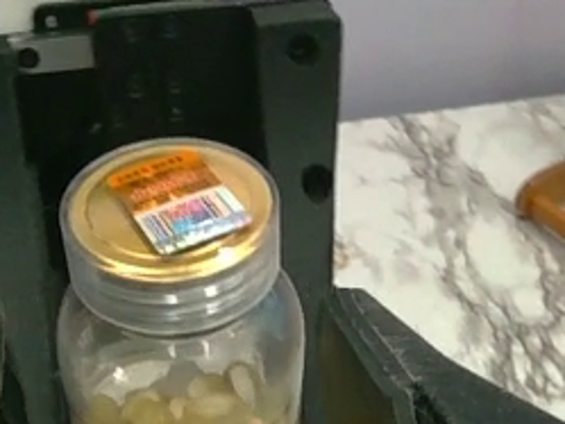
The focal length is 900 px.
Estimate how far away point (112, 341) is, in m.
0.16
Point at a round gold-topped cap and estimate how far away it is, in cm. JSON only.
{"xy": [103, 232], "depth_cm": 15.4}
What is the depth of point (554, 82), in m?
0.92
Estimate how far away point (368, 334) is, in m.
0.12
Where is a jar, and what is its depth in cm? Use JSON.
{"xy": [180, 329], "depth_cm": 15.3}
